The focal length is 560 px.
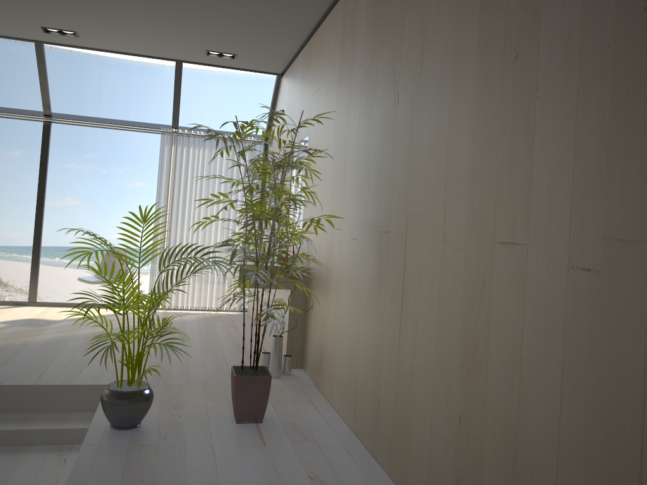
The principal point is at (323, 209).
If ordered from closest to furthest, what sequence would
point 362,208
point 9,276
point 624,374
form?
point 624,374 → point 362,208 → point 9,276

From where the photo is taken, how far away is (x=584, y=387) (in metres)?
1.38

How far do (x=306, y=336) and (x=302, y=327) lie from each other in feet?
0.25

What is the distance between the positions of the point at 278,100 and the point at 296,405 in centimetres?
385

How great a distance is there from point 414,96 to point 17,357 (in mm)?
3415

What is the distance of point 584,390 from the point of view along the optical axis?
1.38 m

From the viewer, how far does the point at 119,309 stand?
2773mm

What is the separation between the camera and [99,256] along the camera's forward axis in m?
15.9

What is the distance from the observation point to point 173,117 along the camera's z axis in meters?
6.45

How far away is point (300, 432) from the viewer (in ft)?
9.72

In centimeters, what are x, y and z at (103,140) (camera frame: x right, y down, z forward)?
(-628, -195, 1596)

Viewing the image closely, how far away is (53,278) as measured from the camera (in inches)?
608

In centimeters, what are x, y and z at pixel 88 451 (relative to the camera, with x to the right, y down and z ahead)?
(-107, 110, 254)

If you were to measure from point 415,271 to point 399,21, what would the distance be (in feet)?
4.22

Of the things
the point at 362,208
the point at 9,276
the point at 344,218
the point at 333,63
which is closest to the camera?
the point at 362,208

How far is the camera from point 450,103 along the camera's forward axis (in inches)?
86.4

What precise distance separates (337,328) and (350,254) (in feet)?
1.62

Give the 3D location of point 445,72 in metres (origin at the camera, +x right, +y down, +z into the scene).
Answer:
(0.49, -0.55, 2.26)

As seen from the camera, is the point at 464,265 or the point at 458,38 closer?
the point at 464,265

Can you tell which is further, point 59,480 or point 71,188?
point 71,188

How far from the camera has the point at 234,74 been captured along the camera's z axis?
16.8 metres

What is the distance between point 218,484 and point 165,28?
393 centimetres

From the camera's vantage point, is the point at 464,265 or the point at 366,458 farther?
the point at 366,458
